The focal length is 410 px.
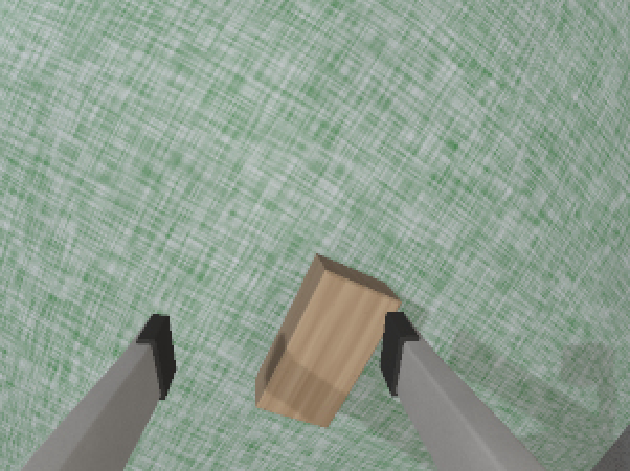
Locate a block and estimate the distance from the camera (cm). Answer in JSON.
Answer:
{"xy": [323, 342], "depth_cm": 17.8}

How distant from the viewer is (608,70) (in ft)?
0.65

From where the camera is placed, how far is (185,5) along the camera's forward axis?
161 millimetres

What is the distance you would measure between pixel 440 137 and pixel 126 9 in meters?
0.16

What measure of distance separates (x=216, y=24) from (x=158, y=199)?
0.283 feet

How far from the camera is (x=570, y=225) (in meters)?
0.22

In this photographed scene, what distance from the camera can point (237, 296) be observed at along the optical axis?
0.20m

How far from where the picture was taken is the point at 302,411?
0.609 ft

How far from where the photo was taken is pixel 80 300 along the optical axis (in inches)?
7.28

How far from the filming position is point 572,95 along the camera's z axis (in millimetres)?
198

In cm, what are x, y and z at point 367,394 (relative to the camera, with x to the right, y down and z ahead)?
(3.1, 9.1, 22.2)

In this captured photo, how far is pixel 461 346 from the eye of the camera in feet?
0.73

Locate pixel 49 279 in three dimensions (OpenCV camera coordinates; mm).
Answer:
(-137, 21, 180)

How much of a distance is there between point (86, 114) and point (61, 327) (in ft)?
0.37
